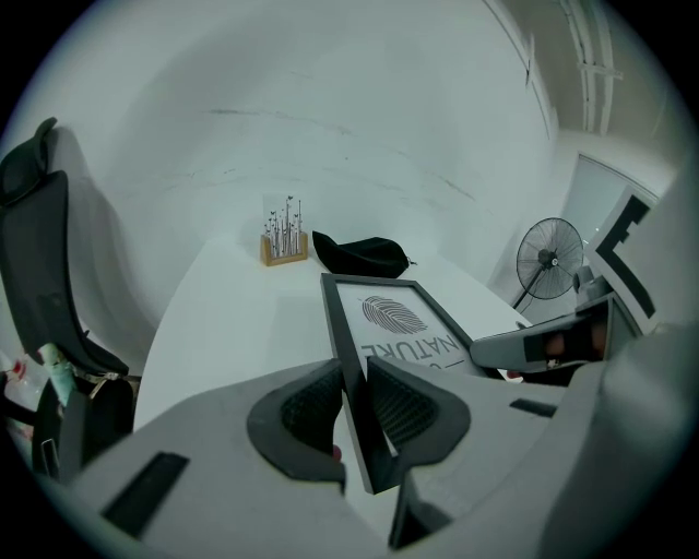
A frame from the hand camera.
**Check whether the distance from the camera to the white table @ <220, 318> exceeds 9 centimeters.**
Yes

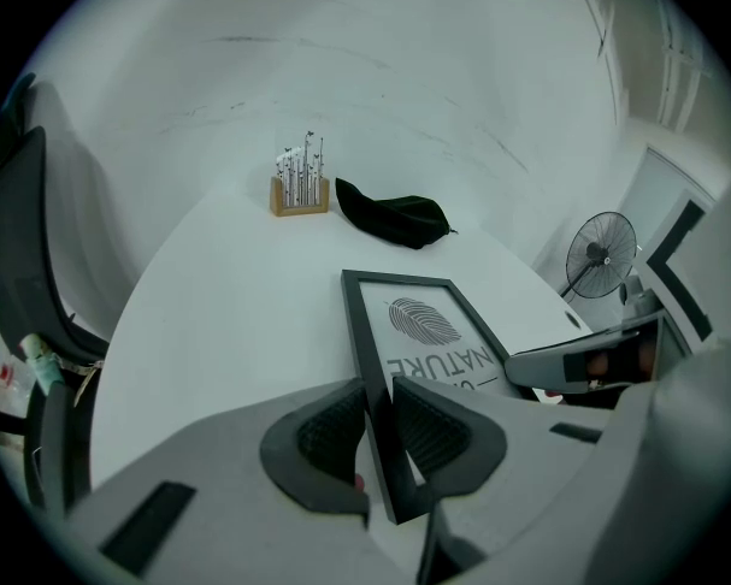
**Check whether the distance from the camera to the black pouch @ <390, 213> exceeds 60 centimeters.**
No

